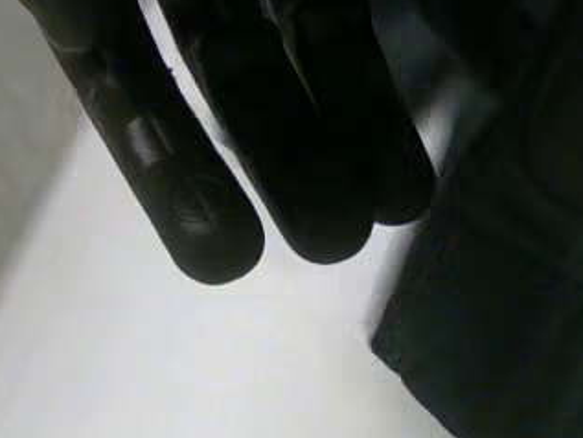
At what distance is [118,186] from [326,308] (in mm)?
306

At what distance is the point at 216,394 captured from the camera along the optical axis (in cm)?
47.8

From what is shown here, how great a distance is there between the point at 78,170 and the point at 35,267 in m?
0.10

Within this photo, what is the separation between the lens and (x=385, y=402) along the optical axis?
1.252 feet

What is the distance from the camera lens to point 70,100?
75.1cm

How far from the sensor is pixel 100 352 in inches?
23.11

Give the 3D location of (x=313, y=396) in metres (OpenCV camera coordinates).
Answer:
(0.013, 0.104, 0.418)

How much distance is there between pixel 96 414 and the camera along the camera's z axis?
0.55m

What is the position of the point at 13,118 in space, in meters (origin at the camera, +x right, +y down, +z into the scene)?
(-0.256, -0.092, 0.727)

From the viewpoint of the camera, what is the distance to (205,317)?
0.52 m

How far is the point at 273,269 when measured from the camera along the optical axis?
0.49 meters

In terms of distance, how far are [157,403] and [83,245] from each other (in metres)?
0.21

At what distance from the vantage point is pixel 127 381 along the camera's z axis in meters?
0.55

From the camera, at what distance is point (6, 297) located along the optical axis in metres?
0.74

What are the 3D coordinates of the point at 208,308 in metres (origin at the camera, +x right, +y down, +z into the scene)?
(-0.057, 0.064, 0.524)
